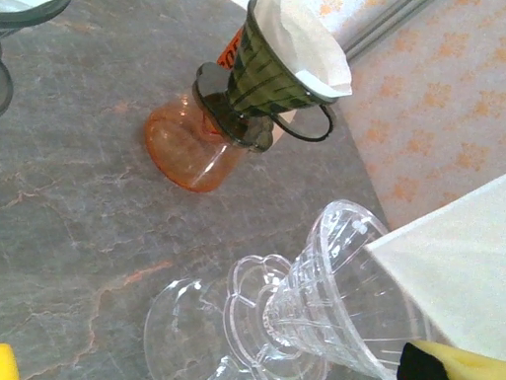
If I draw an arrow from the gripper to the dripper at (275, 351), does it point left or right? right
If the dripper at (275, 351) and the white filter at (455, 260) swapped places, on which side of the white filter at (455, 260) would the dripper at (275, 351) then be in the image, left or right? right
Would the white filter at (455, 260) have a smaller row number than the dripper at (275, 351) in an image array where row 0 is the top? yes
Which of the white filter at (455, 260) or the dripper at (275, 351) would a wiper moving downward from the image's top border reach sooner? the white filter
